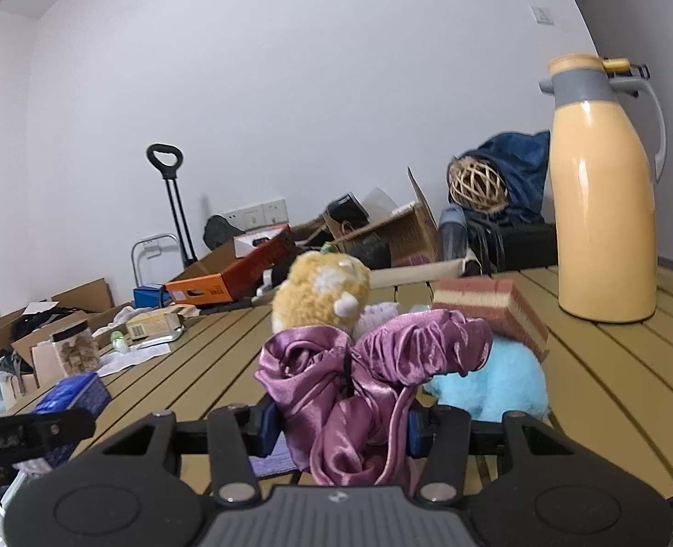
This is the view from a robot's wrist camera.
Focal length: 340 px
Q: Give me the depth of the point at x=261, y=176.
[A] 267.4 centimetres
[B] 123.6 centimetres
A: B
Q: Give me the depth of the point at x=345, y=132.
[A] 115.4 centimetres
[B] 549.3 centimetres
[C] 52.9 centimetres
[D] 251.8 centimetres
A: A
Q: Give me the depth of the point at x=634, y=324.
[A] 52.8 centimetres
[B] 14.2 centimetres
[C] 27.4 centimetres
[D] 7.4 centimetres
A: C
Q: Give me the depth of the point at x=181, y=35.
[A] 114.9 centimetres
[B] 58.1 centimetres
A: A
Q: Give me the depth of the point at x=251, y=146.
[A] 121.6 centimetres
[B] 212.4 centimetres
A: A
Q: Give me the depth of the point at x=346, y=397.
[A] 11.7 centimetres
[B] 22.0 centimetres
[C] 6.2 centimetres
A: A
